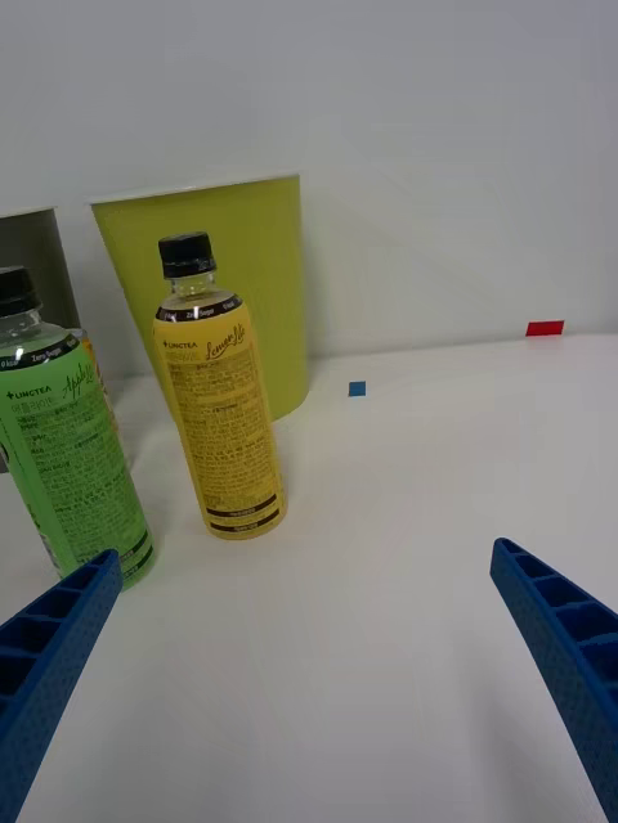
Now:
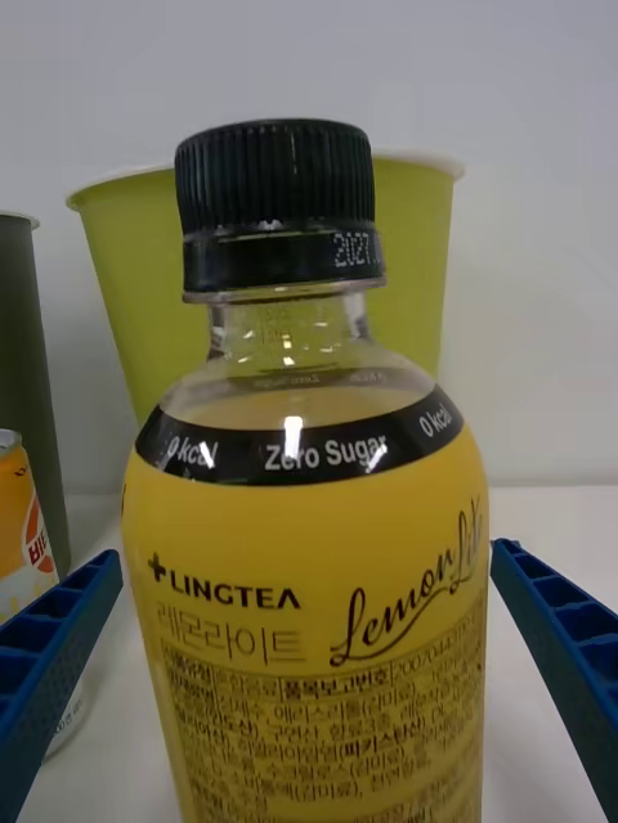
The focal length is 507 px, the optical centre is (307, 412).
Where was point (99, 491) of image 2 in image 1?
[109, 378]
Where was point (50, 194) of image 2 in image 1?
[50, 174]
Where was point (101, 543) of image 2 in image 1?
[119, 404]
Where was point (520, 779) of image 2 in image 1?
[328, 461]
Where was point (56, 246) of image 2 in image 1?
[58, 210]
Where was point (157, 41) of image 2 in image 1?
[111, 65]
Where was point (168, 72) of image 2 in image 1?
[120, 86]
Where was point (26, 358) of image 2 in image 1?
[68, 291]
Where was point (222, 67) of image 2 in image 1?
[157, 82]
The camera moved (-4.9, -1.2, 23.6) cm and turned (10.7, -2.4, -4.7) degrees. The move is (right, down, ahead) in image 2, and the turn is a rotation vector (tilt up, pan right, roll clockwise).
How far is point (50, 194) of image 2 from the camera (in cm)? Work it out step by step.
In image 1: (50, 174)
Lens distortion: small
Corrected for the turn = (50, 174) rotated by (-10.7, 2.4, 4.7) degrees = (107, 267)
Disparity in y = 267 - 194 = 73 px
Pixels from centre = 267 - 412 = -145 px
Depth = (focal length * move down - pixels from centre * move ahead) / disparity = (507 * (-1.2) - (-145) * 23.6) / 73 = (-608.4 - (-3422)) / 73 = 2813.6 / 73 = 38.5 cm
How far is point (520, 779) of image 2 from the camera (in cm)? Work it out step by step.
In image 1: (328, 461)
Lens distortion: small
Corrected for the turn = (328, 461) rotated by (-10.7, 2.4, 4.7) degrees = (342, 562)
Disparity in y = 562 - 779 = -217 px
Pixels from centre = 562 - 412 = 150 px
Depth = (focal length * move down - pixels from centre * move ahead) / disparity = (507 * (-1.2) - 150 * 23.6) / (-217) = (-608.4 - 3540) / (-217) = -4148.4 / (-217) = 19.1 cm
